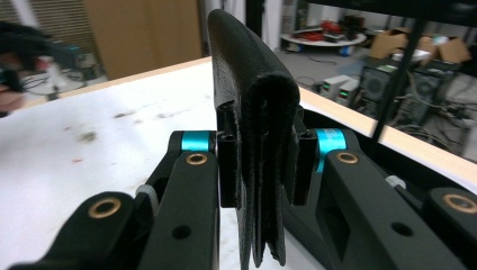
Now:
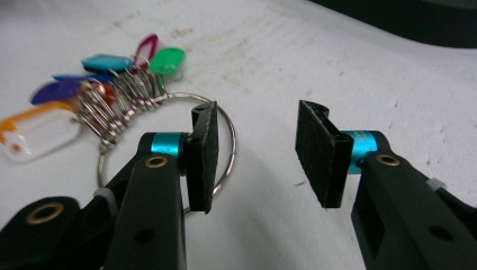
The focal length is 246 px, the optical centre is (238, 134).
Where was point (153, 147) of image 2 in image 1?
on the gripper
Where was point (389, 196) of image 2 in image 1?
on the gripper
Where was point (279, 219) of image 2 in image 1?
out of view
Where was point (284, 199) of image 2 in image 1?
out of view
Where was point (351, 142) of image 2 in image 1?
on the gripper
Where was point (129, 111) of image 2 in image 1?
out of view
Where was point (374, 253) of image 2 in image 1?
on the gripper
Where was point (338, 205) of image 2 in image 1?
on the gripper
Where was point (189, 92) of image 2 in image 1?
out of view
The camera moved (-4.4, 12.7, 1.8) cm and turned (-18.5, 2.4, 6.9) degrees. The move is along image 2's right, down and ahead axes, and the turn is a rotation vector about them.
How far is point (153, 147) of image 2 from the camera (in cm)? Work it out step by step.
Match in image 1: it moves with the camera, so can't triangulate
Depth ≈ 8.4 cm
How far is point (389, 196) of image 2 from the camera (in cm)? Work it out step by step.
Match in image 1: it moves with the camera, so can't triangulate
Depth ≈ 5.8 cm
